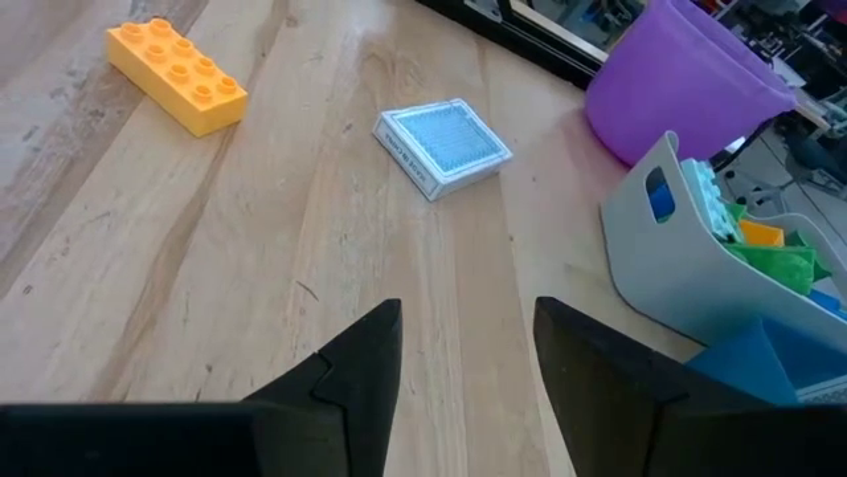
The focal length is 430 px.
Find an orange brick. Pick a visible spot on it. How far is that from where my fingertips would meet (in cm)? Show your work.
Where the fingertips would meet: at (468, 313), depth: about 10.9 cm
Orange brick: at (160, 60), depth: about 21.6 cm
Forward = object depth - fingertip depth = 21.6 - 10.9 = 10.7 cm
Right of the fingertips: about -14.6 cm
Down from the fingertips: about -11.0 cm
Distance = sqrt(forward^2 + right^2 + down^2) = sqrt(10.7^2 + (-14.6)^2 + (-11.0)^2) = 21.2 cm
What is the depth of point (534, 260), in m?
0.301
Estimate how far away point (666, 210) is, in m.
0.310
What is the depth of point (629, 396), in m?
0.064
